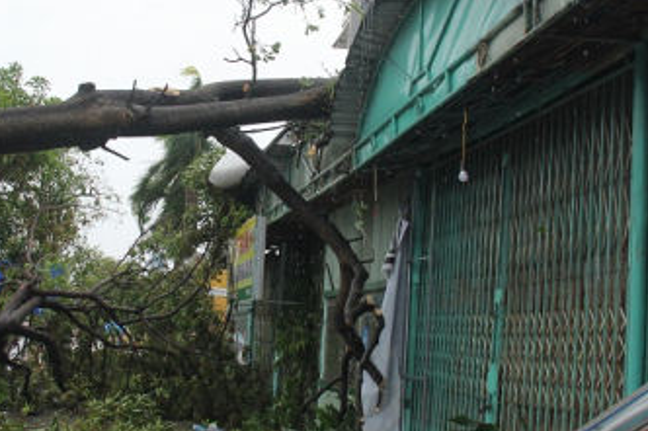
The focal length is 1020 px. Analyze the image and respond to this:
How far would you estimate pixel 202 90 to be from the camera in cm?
986

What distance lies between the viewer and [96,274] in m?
21.7

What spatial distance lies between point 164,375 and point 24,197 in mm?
8557

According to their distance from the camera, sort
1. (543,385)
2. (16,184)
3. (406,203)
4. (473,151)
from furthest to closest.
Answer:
(16,184)
(406,203)
(473,151)
(543,385)

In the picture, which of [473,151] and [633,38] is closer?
[633,38]

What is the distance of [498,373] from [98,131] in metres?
3.74

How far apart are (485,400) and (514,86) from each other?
2243 millimetres

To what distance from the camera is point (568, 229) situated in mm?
6221

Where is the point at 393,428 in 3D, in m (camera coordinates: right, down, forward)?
(0.62, 1.90, 9.11)

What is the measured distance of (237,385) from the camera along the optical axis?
1636 centimetres

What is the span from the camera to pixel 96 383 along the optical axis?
50.1ft

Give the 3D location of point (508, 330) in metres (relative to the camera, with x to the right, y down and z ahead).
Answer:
(1.25, 0.78, 6.97)

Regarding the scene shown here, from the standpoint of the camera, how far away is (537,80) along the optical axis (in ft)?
20.6

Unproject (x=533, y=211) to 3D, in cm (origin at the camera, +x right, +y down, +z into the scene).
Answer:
(139, -3, 680)

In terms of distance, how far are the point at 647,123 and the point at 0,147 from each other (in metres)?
5.14

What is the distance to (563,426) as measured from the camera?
5940 mm

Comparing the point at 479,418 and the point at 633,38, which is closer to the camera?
the point at 633,38

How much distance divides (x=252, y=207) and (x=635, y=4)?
1375 centimetres

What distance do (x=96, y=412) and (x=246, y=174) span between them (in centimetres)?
464

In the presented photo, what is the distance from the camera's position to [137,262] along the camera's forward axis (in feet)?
53.5

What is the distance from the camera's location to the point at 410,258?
9.39 meters

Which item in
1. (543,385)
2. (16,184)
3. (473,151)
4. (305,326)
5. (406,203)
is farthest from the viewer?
(16,184)

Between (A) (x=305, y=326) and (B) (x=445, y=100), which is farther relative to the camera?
(A) (x=305, y=326)
